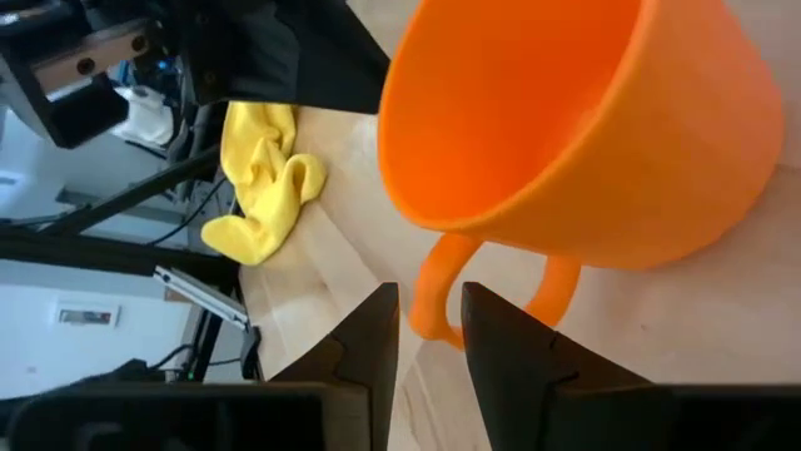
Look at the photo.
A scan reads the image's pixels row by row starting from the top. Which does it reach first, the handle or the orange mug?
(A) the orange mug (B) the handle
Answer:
(A) the orange mug
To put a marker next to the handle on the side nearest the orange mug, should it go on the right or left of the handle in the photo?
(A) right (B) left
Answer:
(A) right
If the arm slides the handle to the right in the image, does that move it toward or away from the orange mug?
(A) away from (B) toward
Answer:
(B) toward
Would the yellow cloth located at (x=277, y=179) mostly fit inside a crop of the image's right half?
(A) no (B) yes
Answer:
(A) no
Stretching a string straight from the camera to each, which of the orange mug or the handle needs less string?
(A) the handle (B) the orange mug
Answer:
(B) the orange mug
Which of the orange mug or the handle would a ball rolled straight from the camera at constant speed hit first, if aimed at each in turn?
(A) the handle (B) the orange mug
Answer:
(B) the orange mug
